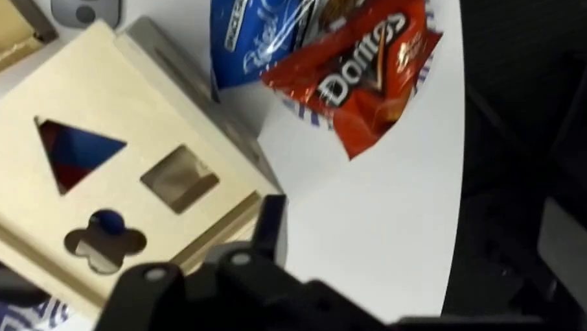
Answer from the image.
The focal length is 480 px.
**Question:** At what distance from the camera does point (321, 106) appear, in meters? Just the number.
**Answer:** 0.344

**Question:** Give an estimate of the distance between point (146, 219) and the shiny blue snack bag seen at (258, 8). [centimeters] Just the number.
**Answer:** 15.6

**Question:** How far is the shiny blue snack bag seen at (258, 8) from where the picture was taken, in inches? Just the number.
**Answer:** 12.7

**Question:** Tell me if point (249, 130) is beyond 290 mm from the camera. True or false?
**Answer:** True

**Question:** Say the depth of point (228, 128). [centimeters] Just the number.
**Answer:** 32.8

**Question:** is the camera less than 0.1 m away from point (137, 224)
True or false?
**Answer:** False

